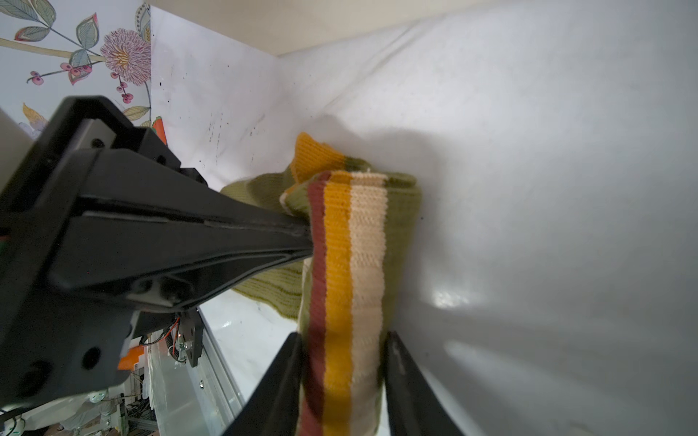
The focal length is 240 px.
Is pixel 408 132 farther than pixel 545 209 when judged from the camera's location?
Yes

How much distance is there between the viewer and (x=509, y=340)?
0.076 metres

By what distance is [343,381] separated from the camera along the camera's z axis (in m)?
0.082

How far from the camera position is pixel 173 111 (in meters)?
0.362

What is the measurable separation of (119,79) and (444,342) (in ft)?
2.275

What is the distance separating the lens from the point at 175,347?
1.305ft

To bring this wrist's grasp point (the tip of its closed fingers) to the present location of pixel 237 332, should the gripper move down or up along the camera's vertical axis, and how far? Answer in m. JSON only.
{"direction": "down", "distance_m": 0.061}

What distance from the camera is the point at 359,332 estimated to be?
81 mm

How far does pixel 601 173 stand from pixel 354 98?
8.6 centimetres

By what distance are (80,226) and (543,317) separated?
0.140m

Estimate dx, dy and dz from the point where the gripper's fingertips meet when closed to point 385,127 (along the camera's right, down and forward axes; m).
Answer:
(0.020, -0.081, 0.007)

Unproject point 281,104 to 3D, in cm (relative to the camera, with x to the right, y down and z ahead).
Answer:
(-3.8, -6.1, 15.7)

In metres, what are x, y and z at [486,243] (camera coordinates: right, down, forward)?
(0.047, 0.011, 0.078)

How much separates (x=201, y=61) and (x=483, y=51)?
0.955 feet

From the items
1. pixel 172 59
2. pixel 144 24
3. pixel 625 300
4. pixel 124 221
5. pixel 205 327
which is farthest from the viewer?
pixel 144 24

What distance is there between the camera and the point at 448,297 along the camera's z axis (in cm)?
8.9

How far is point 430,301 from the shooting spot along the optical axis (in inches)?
3.70

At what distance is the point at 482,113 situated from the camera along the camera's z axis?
0.075 m

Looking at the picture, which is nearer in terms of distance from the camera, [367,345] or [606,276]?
[606,276]

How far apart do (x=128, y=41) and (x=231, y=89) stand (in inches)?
18.75

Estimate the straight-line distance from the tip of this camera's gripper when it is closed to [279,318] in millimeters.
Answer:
95

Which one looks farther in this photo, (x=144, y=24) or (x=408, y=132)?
(x=144, y=24)

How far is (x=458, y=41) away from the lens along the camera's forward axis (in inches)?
3.09

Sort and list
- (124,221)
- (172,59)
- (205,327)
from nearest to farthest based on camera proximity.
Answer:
(124,221) → (205,327) → (172,59)

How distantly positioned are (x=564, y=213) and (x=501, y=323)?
0.036 meters

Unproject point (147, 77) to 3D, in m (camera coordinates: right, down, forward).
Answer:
(-0.408, -0.256, 0.518)

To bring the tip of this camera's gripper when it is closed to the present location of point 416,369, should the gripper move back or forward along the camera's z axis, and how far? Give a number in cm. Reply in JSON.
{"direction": "back", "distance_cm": 2.1}
